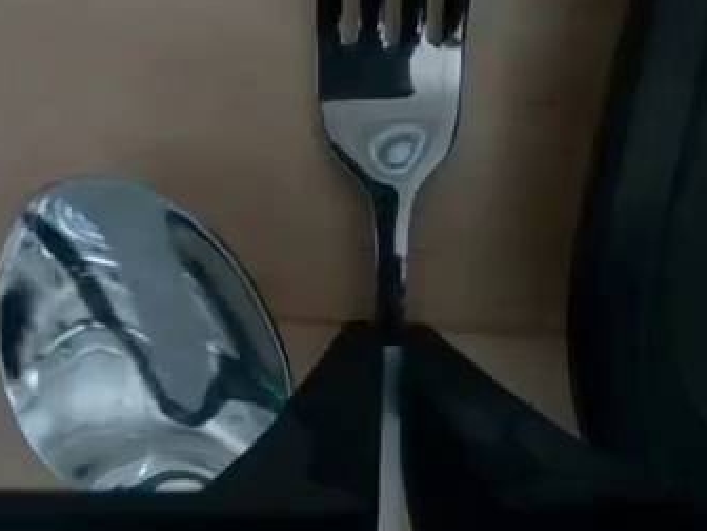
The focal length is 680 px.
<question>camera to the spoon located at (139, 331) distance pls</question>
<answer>Around 9.9 cm.</answer>
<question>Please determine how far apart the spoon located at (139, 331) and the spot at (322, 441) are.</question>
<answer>I get 4.3 cm.</answer>
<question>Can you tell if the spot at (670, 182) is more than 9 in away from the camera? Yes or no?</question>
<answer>no</answer>
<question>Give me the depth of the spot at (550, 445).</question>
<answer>I'd say 6.8 cm.</answer>
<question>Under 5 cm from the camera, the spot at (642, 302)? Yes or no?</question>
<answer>no</answer>
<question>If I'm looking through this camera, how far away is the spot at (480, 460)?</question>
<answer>About 6.5 cm.</answer>
